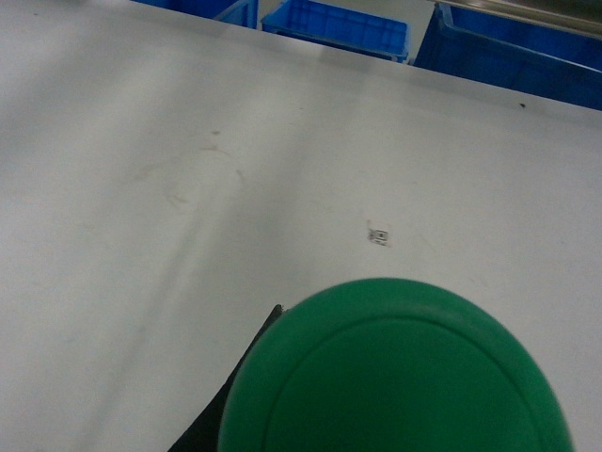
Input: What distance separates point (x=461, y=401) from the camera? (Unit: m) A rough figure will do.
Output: 0.06 meters
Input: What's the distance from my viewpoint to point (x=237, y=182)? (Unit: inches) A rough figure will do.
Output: 11 inches
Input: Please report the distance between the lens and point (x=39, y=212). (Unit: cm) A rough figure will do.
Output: 24 centimeters
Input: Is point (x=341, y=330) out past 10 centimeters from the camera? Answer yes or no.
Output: No
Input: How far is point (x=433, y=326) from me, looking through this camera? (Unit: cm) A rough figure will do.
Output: 7 centimeters
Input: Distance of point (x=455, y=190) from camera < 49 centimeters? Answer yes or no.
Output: Yes
